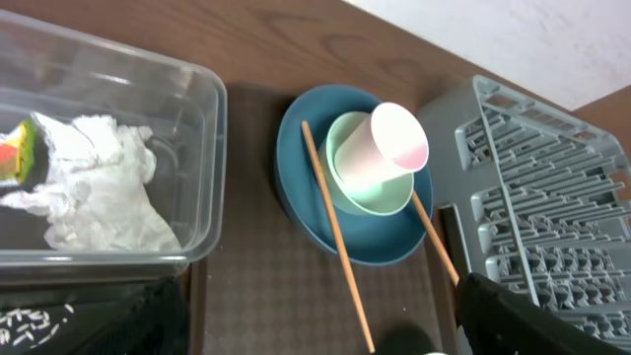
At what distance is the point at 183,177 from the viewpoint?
28.9cm

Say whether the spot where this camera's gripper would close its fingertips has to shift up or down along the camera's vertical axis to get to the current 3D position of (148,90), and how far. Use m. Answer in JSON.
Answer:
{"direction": "up", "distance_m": 0.099}

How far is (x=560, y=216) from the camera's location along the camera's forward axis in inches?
21.85

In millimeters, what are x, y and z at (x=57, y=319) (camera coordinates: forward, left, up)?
(217, 179, -97)

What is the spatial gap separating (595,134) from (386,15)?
1.579 ft

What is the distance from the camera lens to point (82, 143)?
0.232 meters

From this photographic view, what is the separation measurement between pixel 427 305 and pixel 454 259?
0.073 meters

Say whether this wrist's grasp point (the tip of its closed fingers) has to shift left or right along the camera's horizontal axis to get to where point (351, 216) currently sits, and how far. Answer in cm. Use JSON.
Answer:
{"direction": "right", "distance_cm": 3.9}

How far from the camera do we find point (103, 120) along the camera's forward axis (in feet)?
0.808

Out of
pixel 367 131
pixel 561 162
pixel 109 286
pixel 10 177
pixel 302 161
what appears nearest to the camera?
pixel 10 177

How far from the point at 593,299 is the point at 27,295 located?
761mm

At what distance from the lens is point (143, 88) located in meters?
0.231

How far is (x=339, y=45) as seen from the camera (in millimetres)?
472

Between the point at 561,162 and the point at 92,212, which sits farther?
the point at 561,162

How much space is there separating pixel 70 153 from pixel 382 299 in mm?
319

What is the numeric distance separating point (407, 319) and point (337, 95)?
269 mm

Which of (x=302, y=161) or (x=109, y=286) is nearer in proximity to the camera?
(x=109, y=286)

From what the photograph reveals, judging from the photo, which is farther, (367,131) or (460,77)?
(460,77)

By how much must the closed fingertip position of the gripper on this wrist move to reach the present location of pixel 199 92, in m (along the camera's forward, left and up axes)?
(0.136, 0.085, 0.096)

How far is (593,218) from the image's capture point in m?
0.576

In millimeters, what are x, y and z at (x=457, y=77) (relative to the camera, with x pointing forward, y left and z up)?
(621, -273, 196)

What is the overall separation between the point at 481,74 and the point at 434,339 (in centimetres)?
55.0

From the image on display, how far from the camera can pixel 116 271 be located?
0.240 m

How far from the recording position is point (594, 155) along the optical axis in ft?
2.022

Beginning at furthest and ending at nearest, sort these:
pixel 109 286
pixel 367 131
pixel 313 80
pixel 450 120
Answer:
1. pixel 450 120
2. pixel 313 80
3. pixel 367 131
4. pixel 109 286

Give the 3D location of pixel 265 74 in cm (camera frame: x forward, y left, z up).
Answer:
(38.5, 6.3, 12.5)

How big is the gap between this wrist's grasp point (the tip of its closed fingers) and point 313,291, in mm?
237
